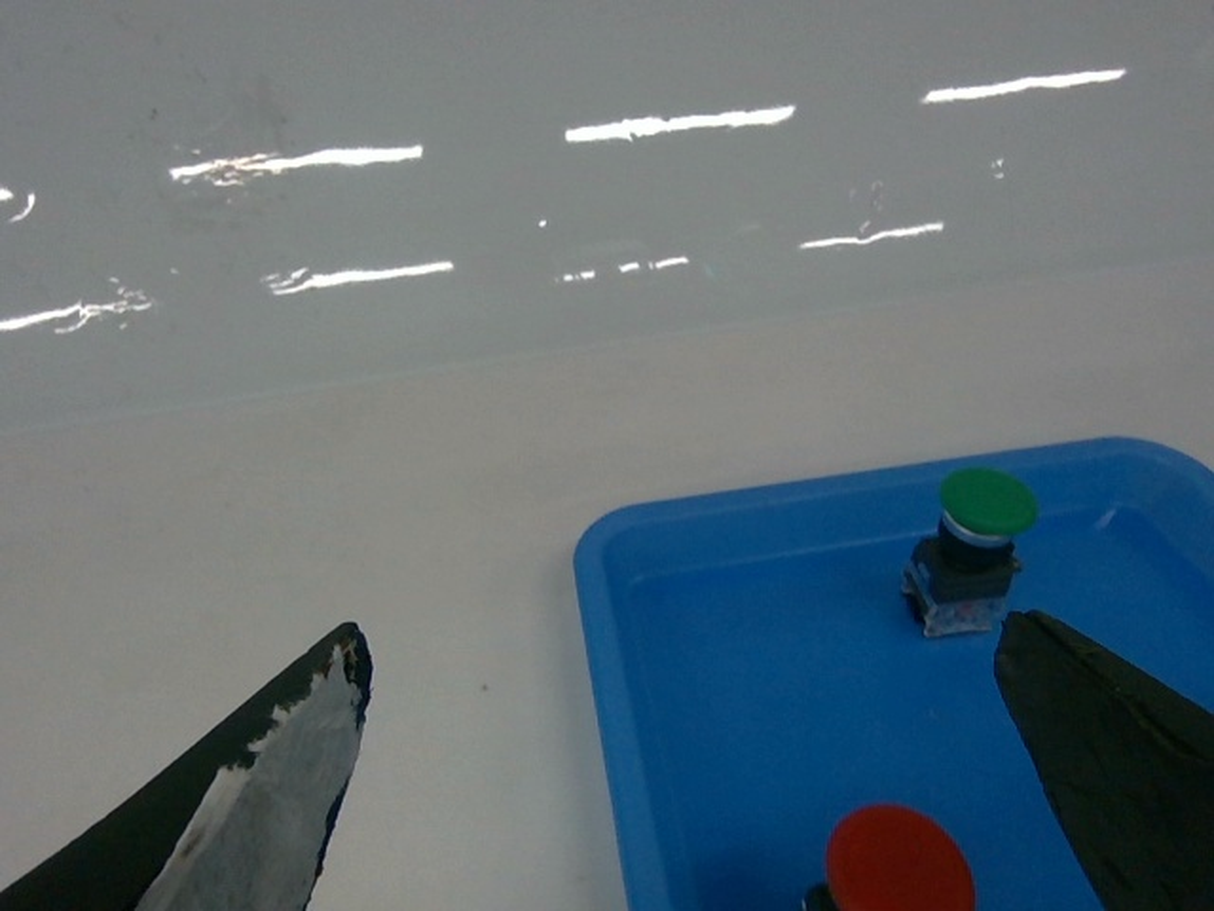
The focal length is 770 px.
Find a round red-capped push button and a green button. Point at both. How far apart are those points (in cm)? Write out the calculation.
Round red-capped push button: at (892, 858), depth ≈ 20.3 cm
Green button: at (989, 501), depth ≈ 30.5 cm
Difference in the image plane ≈ 11.8 cm
Depth difference = 30.5 − 20.3 = 10.2 cm
Distance = √(difference in the image plane² + depth difference²) = √(11.8² + 10.2²) = 15.6 cm
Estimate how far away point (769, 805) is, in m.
0.290
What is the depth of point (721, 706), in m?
0.323
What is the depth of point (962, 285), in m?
0.603
